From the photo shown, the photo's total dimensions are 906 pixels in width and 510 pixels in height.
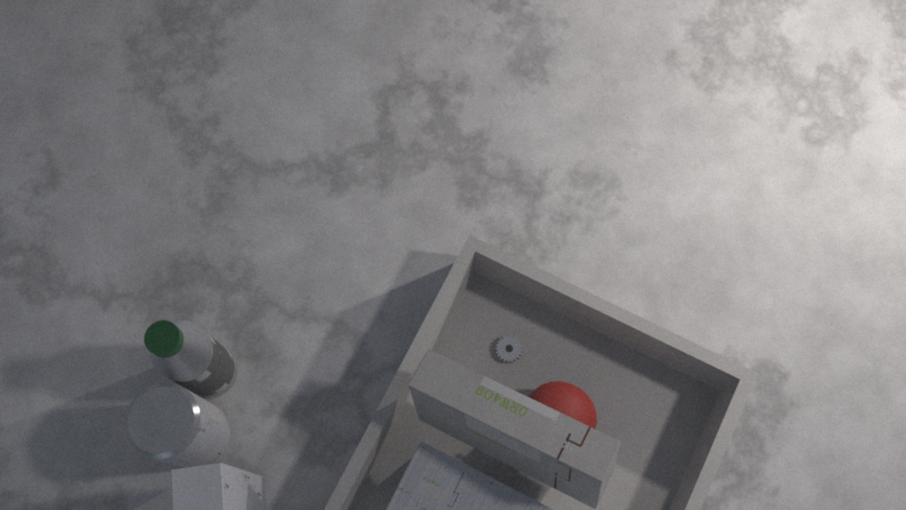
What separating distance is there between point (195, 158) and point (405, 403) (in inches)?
13.87

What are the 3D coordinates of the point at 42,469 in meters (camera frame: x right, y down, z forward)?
(-0.405, 0.211, 0.942)

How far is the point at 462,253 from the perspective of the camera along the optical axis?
36.37 inches

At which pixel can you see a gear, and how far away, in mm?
(505, 354), 959 mm

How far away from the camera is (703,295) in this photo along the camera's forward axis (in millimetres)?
987

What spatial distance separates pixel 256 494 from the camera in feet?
2.921

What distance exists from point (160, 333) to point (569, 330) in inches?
15.84

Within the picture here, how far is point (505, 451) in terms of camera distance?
0.836 meters

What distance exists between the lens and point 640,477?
0.932 meters

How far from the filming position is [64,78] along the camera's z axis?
3.493 feet

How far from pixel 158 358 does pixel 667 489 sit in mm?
494

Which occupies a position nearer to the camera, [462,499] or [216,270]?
[462,499]

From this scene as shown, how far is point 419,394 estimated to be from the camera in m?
0.824

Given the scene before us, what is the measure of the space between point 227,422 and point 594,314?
375 mm

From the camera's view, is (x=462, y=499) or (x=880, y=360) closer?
(x=462, y=499)

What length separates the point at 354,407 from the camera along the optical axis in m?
0.957

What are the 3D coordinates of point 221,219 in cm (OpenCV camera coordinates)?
(-24.6, -3.7, 101.5)

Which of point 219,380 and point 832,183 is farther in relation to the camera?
point 832,183
